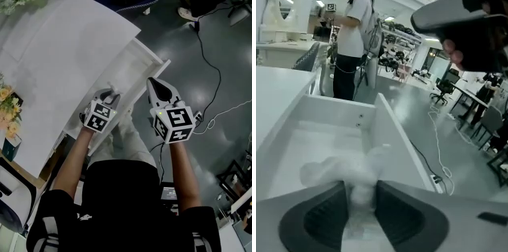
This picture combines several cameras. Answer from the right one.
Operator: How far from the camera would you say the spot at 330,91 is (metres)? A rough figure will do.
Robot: 1.81 m
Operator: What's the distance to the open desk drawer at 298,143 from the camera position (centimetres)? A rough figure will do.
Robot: 23 cm
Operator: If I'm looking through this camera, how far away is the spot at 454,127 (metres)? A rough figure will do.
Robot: 2.42 m
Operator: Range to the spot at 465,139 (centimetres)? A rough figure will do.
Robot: 220 cm
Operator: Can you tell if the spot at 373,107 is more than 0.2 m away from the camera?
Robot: yes
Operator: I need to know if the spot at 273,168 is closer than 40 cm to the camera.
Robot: yes
